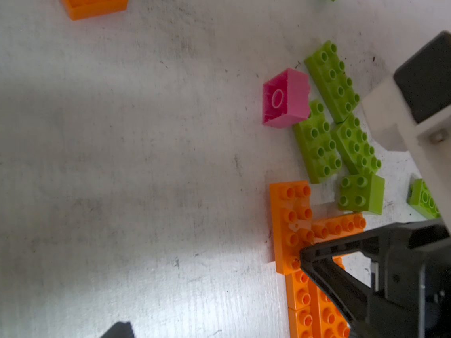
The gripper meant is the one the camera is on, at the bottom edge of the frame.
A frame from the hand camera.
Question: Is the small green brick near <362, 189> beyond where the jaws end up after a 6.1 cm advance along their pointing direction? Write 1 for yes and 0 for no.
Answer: 1

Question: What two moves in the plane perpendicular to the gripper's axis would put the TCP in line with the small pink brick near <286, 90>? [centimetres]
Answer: right 3.3 cm and up 6.0 cm

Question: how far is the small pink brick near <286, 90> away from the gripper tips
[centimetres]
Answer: 15.2 cm

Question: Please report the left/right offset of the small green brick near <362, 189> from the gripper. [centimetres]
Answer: right 10.7 cm

